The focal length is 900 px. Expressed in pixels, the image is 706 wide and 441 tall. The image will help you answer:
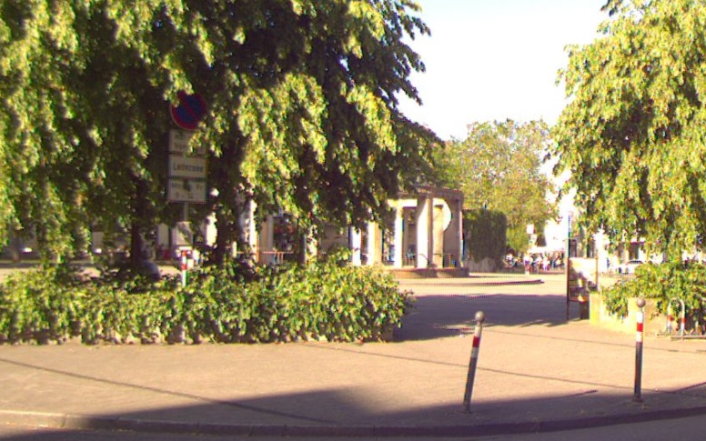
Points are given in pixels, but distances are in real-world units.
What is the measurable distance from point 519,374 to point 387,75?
6300mm

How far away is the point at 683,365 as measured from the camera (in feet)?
36.3

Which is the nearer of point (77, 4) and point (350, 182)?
point (77, 4)

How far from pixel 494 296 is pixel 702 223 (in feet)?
26.0

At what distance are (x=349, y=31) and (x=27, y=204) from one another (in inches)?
205

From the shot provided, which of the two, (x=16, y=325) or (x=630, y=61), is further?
(x=630, y=61)

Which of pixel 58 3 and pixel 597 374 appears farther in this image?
pixel 58 3

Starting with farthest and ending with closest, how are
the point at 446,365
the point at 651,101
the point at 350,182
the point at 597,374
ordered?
the point at 651,101, the point at 350,182, the point at 446,365, the point at 597,374

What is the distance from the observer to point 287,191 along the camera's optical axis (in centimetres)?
1430

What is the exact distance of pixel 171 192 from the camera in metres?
14.1

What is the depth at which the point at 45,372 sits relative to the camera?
10838 mm

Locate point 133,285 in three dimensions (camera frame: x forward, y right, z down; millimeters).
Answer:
(15042, -3376, 987)

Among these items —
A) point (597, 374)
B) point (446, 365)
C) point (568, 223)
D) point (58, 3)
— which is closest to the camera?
point (597, 374)

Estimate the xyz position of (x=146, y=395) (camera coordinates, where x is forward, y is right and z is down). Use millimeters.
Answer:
(9425, -2009, 1687)

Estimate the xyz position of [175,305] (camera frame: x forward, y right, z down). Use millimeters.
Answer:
(13738, -2512, 1193)

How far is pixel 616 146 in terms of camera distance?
16241 millimetres

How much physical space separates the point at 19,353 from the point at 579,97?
9888mm

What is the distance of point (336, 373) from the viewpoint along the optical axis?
10669 mm

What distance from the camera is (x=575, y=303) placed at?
724 inches

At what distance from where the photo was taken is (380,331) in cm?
1457

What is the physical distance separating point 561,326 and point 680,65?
4.99m

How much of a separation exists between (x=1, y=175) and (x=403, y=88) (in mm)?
6163

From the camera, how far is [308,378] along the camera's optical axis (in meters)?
10.2
